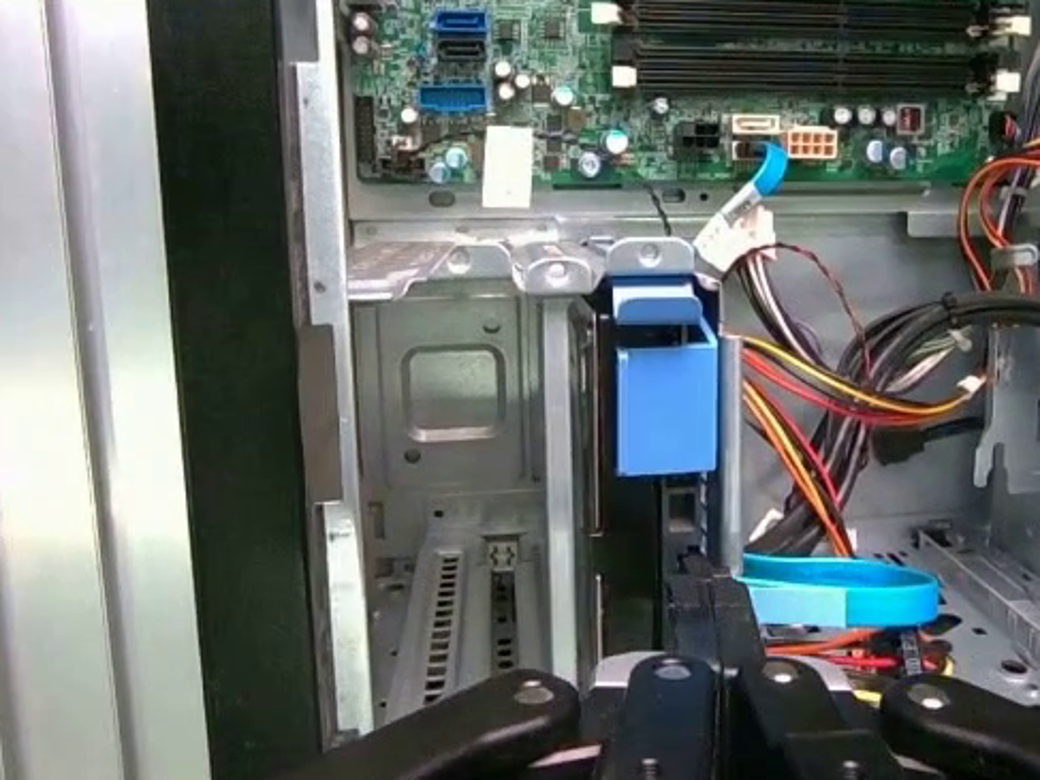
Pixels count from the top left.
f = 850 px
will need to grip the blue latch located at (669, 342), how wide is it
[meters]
Approx. 0.02 m
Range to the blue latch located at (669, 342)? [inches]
Approx. 7 in
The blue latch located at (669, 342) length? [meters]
Approx. 0.04 m
